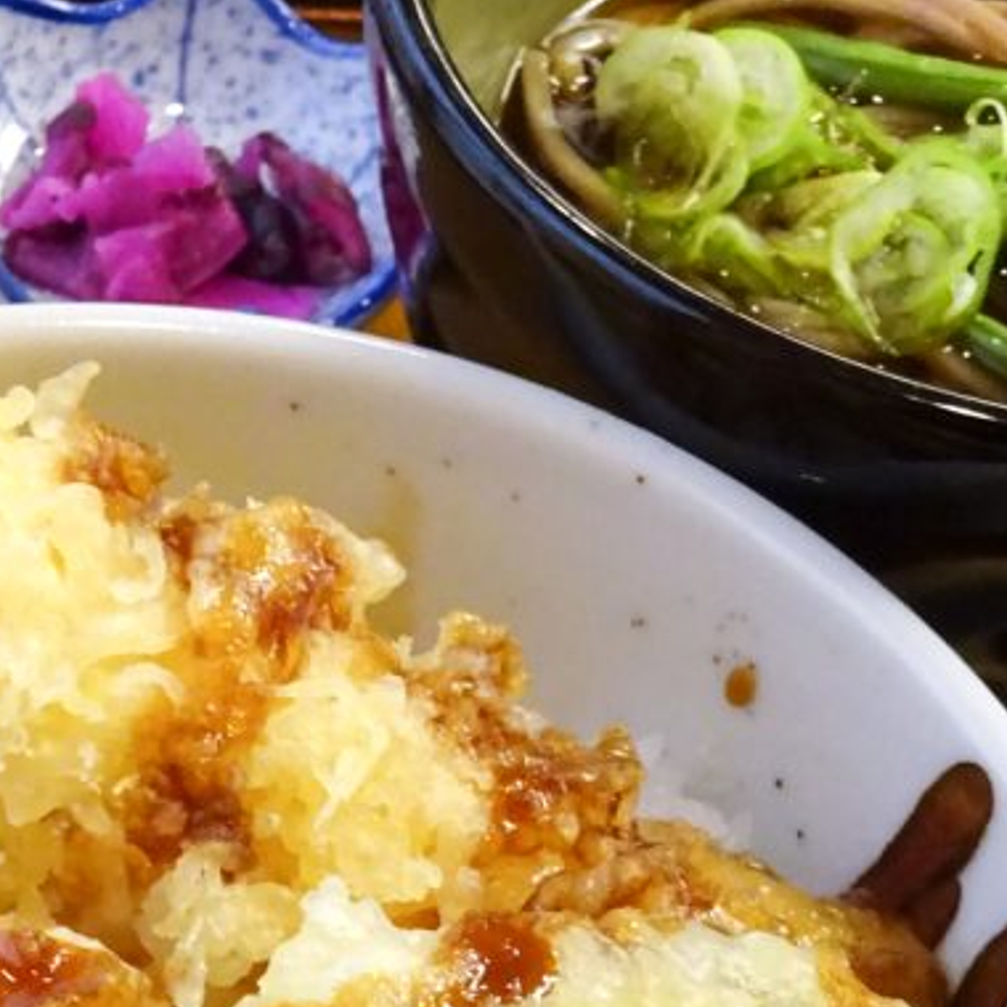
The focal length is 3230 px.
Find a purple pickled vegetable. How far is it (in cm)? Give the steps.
Pixel: (173, 213)
Endpoints: (11, 186), (369, 250)
Size in the image = sqrt((369 - 11)^2 + (250 - 186)^2) = 364 px
Actual size ≈ 5.2 cm
Depth = focal length * actual size / size in the image = 3230 * 5.2 / 364 = 46.1 cm
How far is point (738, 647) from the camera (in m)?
0.360
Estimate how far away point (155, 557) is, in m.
0.340
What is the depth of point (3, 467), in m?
0.337
